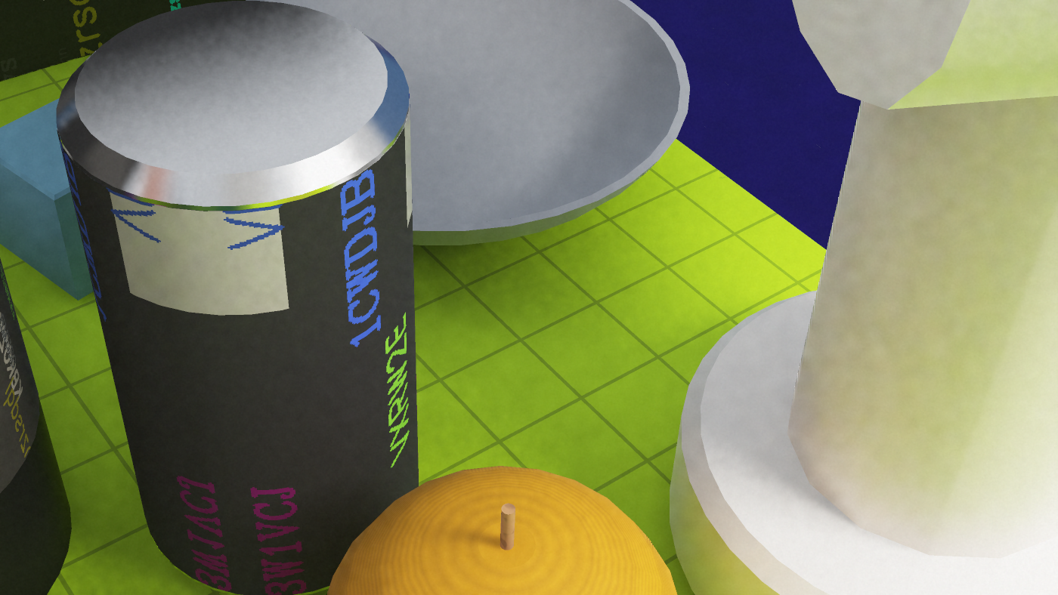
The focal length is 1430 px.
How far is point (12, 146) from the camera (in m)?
0.390
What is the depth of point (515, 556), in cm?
25.7
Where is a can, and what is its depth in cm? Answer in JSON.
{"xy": [252, 281], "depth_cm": 25.9}
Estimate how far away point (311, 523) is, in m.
0.309
